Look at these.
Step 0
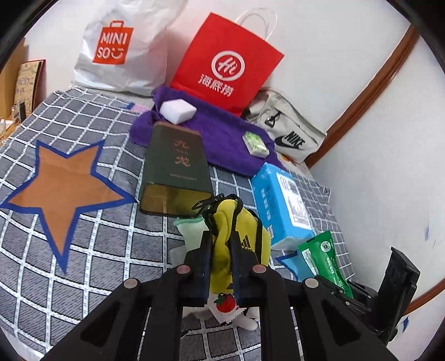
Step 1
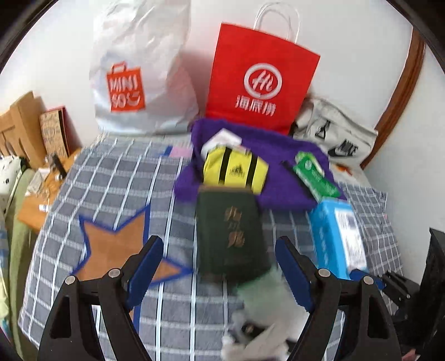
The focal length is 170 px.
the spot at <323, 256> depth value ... 236 mm.
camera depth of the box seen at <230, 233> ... 190 mm.
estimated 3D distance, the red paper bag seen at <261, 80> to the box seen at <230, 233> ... 324 mm.
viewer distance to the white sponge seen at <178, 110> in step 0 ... 309 mm.
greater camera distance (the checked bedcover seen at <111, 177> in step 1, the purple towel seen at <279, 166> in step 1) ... The purple towel.
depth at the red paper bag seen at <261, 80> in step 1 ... 307 mm.
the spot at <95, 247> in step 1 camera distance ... 192 mm.
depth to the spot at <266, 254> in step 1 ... 184 mm.
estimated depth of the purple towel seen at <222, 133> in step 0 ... 420 mm.
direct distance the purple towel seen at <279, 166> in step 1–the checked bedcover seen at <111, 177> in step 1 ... 353 mm.
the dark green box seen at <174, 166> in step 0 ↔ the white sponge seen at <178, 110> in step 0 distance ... 187 mm.
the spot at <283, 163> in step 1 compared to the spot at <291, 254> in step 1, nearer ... The spot at <291, 254> in step 1.
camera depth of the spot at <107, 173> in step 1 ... 272 mm.
